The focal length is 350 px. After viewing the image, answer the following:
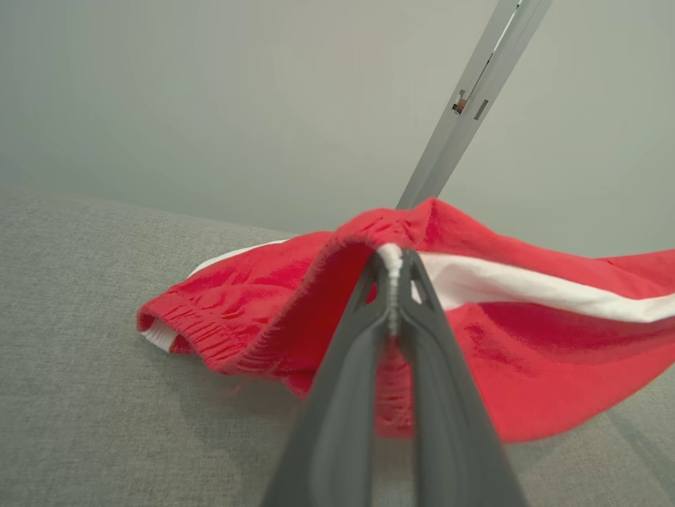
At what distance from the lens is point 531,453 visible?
0.724 feet

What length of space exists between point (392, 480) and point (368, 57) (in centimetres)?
50.1

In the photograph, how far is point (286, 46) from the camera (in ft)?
1.511

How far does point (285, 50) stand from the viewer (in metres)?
0.464

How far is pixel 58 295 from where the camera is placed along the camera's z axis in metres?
0.219

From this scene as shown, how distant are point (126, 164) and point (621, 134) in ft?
2.882

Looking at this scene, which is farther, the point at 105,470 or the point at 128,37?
the point at 128,37

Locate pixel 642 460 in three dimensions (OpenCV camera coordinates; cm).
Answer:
(24.4, 16.9, 24.2)

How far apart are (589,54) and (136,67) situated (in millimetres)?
679

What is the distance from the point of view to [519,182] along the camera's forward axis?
0.643 metres

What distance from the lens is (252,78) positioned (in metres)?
0.484

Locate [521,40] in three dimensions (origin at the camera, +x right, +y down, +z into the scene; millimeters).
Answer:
(280, -328, 477)

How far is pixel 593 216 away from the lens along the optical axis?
725 millimetres

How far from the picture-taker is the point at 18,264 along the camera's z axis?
0.228 meters

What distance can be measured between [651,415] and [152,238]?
470mm

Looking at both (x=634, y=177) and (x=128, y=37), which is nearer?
(x=128, y=37)

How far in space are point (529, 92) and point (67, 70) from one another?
2.202 feet

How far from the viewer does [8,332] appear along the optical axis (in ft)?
0.637

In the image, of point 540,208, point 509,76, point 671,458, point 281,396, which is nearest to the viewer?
point 281,396

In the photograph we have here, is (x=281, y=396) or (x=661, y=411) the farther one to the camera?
(x=661, y=411)

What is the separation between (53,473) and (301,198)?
50.3 cm

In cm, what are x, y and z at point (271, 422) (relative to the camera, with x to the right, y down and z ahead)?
(-3.5, 9.3, 19.4)

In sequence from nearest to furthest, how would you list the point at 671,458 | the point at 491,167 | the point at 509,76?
the point at 671,458 < the point at 509,76 < the point at 491,167
